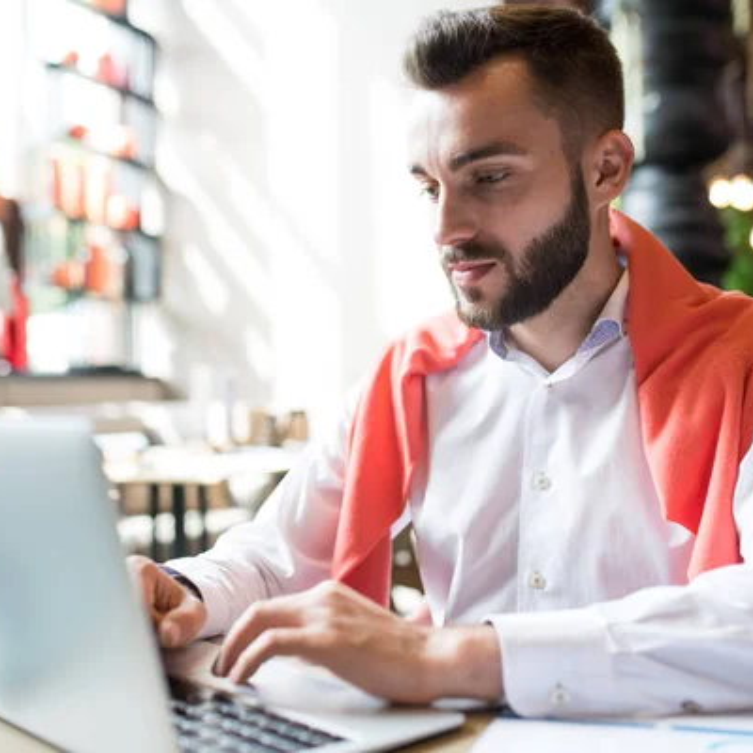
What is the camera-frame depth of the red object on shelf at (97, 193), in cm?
656.6
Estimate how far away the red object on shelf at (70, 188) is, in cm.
632.0
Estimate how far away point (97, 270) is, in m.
6.598
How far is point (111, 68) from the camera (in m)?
6.707
